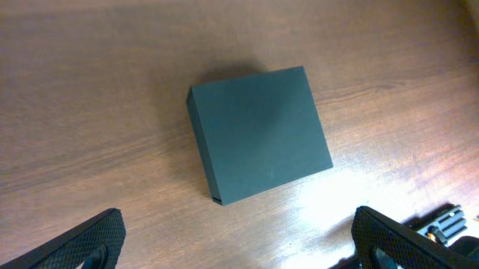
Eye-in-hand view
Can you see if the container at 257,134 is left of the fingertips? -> Nope
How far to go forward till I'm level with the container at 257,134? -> 0.271 m more.
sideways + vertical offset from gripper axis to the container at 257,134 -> Move 0.028 m right and 0.095 m down.
